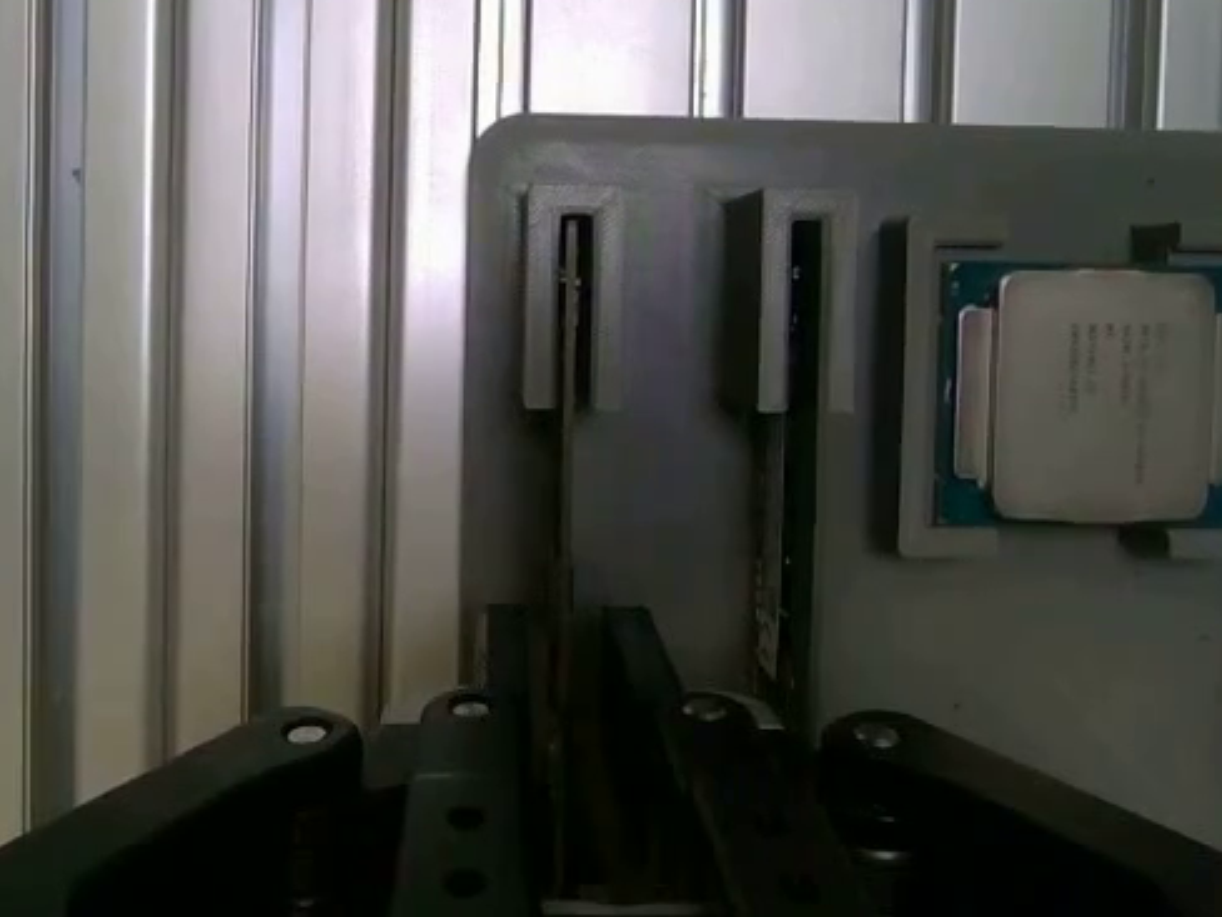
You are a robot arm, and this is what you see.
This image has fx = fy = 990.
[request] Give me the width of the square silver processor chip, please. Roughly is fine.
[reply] 4 cm.
